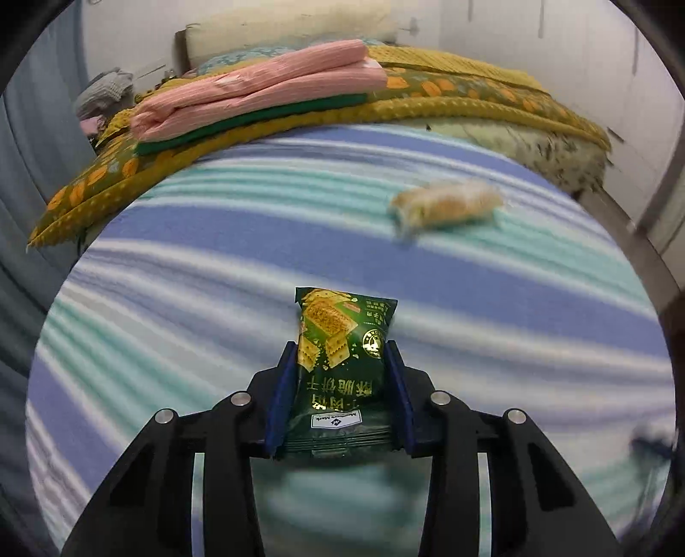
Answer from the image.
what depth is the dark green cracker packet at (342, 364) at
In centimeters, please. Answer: It's 11.1 centimeters away.
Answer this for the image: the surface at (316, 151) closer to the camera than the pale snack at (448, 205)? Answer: no
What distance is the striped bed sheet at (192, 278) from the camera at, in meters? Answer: It's 0.164 meters away.
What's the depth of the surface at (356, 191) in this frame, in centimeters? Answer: 21.2 centimeters or so.
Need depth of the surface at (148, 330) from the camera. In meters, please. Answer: Looks like 0.140 meters.
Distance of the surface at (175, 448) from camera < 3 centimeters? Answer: no
